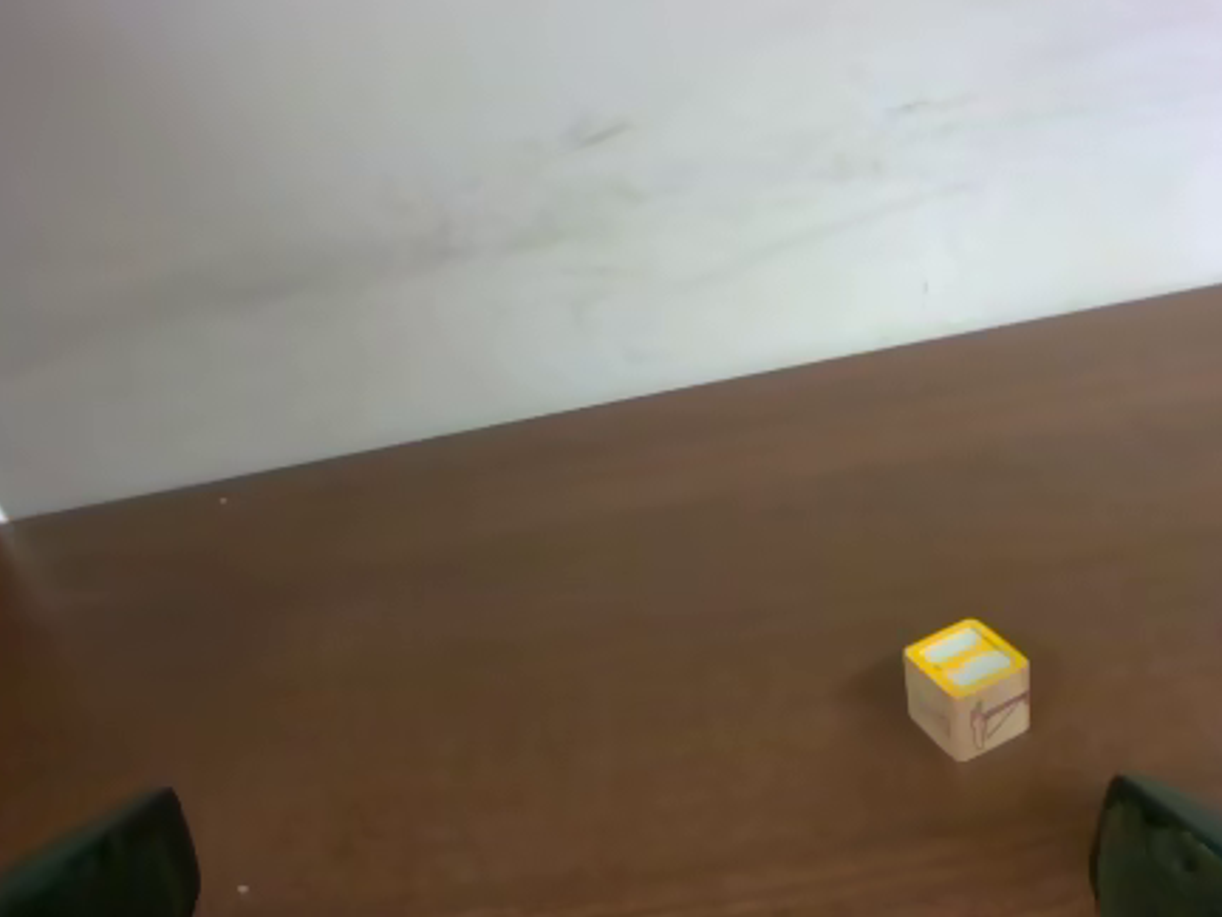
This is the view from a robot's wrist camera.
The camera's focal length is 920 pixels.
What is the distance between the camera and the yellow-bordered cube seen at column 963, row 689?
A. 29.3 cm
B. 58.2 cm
A

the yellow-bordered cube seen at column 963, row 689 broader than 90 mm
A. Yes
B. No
B

